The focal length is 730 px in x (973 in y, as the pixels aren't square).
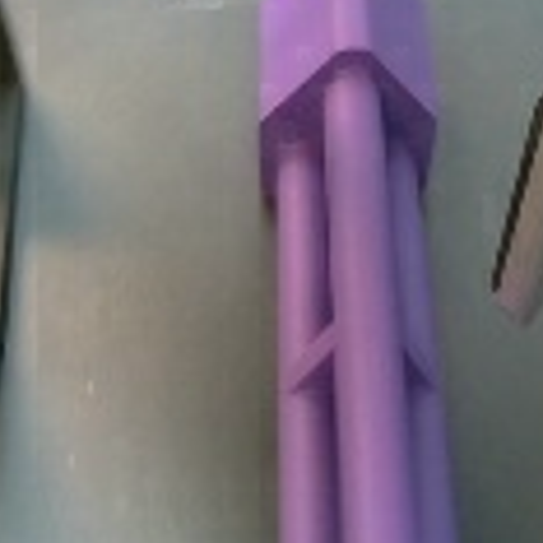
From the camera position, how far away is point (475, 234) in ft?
0.73

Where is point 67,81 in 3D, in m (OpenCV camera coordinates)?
(-0.070, -0.050, 0.254)

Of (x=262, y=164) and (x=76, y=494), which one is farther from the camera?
(x=262, y=164)

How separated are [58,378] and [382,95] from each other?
0.11m

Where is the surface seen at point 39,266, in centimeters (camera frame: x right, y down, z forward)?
(-6.8, -0.1, 22.0)

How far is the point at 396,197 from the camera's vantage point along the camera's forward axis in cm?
20.1

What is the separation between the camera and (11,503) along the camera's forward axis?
0.619ft

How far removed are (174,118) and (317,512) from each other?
120mm

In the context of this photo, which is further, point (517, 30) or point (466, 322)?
point (517, 30)

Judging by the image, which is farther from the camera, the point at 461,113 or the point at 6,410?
the point at 461,113

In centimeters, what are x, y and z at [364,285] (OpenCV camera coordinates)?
(2.2, 0.2, 16.6)

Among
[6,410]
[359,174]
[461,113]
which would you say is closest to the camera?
[359,174]

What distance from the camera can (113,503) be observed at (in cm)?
18.8

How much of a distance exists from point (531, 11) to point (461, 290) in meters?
0.10

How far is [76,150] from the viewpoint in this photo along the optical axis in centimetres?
24.0

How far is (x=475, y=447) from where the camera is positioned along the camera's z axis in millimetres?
191

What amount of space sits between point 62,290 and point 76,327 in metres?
0.01

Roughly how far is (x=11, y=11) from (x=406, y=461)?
0.20 metres

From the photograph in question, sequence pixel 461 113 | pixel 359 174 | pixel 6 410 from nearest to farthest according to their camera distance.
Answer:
pixel 359 174
pixel 6 410
pixel 461 113

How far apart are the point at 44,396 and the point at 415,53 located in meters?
0.13

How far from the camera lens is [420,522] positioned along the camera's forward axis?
16.7 cm

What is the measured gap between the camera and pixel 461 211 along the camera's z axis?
22.5cm

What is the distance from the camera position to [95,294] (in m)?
0.21
